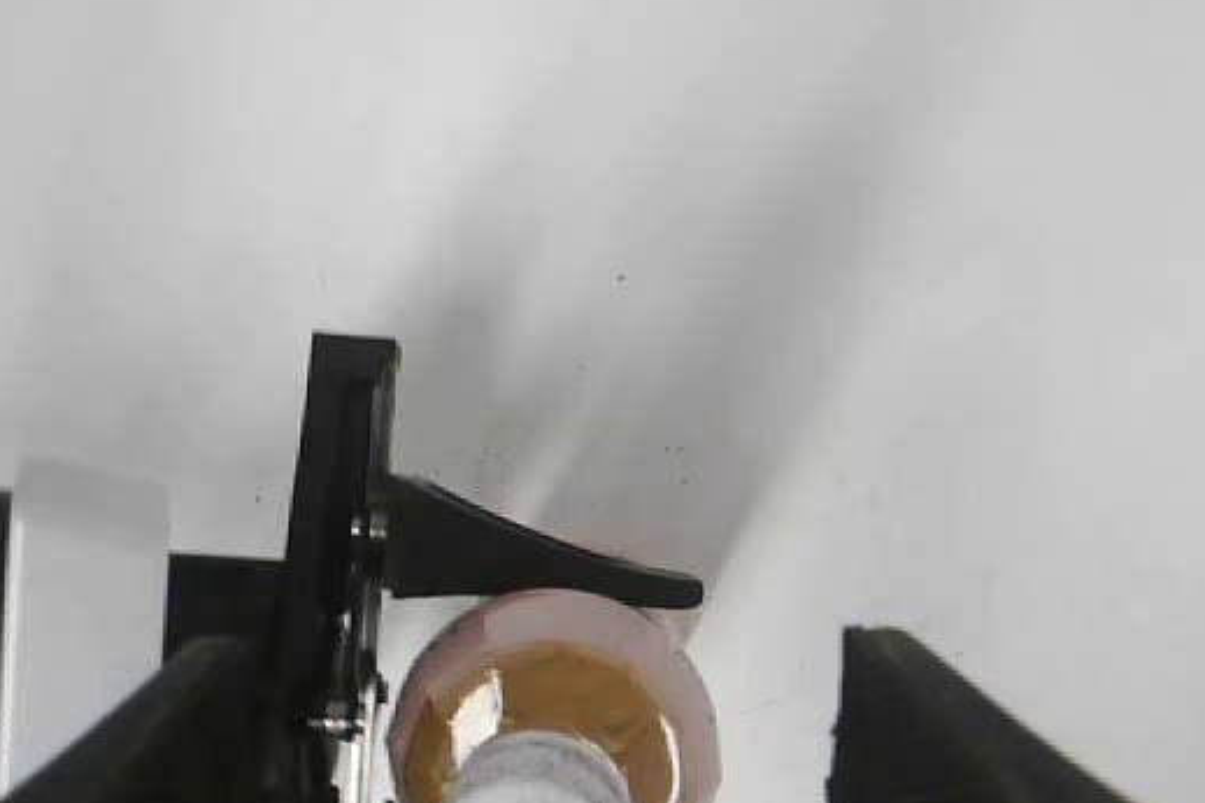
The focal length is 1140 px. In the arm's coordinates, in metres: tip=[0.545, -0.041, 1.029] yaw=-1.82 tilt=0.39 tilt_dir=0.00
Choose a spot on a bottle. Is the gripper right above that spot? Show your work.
Bottle: pixel (612, 794)
Spot straight below the gripper: (594, 568)
Error right in the image ≈ 0.007 m
Error up in the image ≈ -0.022 m
Image right, in the arm's axes = (cos(yaw), sin(yaw)) = (cos(-1.82), sin(-1.82)) = (-0.247, -0.969)
Image up, in the arm's axes = (-sin(yaw), cos(yaw)) = (0.969, -0.247)
Move = error right × image right + error up × image up = 0.007 × (-0.247, -0.969) + (-0.022) × (0.969, -0.247) = (-0.023, -0.001) m
Target = tip + move = (0.545, -0.041) + (-0.023, -0.001) = (0.522, -0.042) m
Distance to move = √((-0.023)² + (-0.001)²) = 0.023 m
Lined up (within 0.02 m)? 0.023 ≥ 0.02, so no
